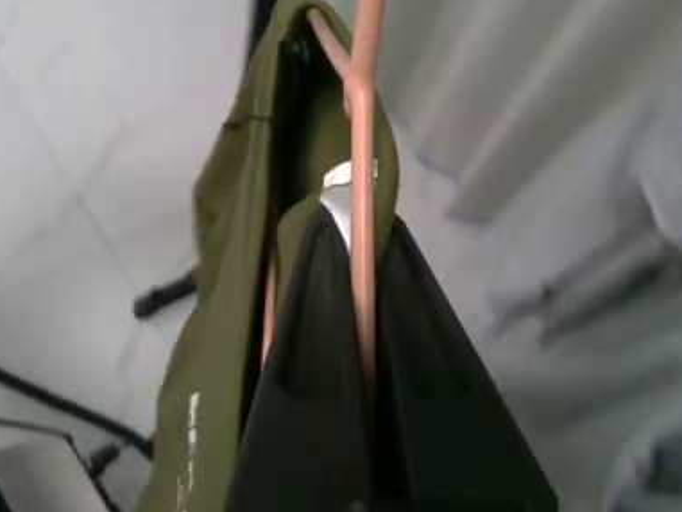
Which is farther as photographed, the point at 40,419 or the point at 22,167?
the point at 22,167

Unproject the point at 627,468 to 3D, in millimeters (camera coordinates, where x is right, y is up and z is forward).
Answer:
(131, -97, 277)

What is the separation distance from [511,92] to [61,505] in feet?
3.675

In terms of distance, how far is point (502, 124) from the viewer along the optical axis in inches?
49.89

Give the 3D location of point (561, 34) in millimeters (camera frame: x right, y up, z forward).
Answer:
(403, 407, 1074)

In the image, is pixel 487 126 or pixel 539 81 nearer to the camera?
pixel 539 81

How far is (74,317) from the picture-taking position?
1.137 m

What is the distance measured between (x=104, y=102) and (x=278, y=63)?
1.404 m

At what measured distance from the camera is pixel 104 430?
105.3 centimetres

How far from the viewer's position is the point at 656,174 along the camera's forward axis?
35.6cm

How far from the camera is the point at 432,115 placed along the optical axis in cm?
143.0

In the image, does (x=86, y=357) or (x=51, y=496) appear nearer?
(x=51, y=496)

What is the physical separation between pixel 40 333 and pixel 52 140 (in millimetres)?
486

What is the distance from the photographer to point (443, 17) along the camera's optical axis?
52.26 inches

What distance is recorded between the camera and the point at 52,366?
108.3 centimetres

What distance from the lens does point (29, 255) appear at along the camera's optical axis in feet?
3.844

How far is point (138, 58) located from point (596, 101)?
3.685 ft

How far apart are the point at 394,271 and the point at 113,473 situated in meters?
1.076

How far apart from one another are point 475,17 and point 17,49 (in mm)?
1133

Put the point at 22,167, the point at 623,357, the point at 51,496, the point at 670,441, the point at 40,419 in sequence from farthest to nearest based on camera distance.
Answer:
the point at 22,167 > the point at 40,419 > the point at 51,496 > the point at 623,357 > the point at 670,441

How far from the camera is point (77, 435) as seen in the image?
103.7 centimetres

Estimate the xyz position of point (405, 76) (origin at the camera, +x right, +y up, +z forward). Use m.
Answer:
(0.165, 0.464, 1.490)

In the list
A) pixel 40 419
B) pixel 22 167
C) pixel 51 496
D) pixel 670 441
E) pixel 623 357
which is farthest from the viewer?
pixel 22 167
